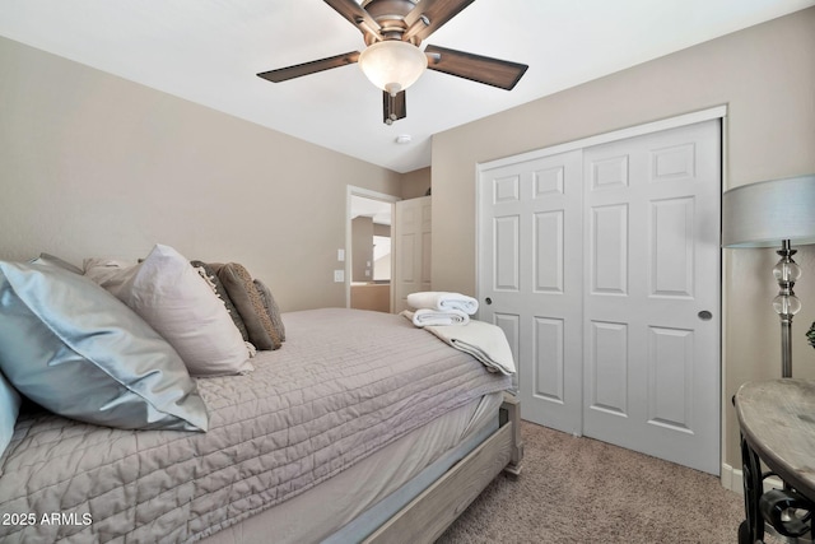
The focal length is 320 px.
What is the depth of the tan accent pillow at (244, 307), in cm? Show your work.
Edges: (224, 263), (275, 349)
True size: about 40.9 cm
Size in the image = sqrt((275 - 224)^2 + (349 - 263)^2) = 100 px
Depth = focal length * true size / size in the image = 320 * 40.9 / 100 = 130.9 cm
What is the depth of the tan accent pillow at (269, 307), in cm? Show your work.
Edges: (258, 279), (284, 342)
True size: about 32.0 cm
Size in the image = sqrt((284 - 258)^2 + (342 - 279)^2) = 68 px
Depth = focal length * true size / size in the image = 320 * 32.0 / 68 = 150.6 cm
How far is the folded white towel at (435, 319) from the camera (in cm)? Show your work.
Edges: (404, 317), (469, 317)
True size: about 36.0 cm
Size in the image = 469 - 404 = 65 px
Depth = focal length * true size / size in the image = 320 * 36.0 / 65 = 177.2 cm
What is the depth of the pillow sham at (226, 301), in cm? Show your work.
Edges: (193, 260), (250, 343)
True size: about 40.6 cm
Size in the image = sqrt((250 - 193)^2 + (343 - 260)^2) = 101 px
Depth = focal length * true size / size in the image = 320 * 40.6 / 101 = 128.6 cm
